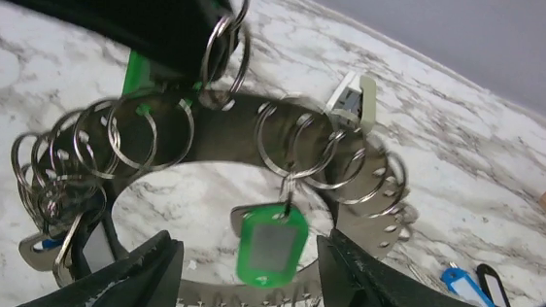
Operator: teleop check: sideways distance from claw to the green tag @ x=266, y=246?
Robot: 7 millimeters right
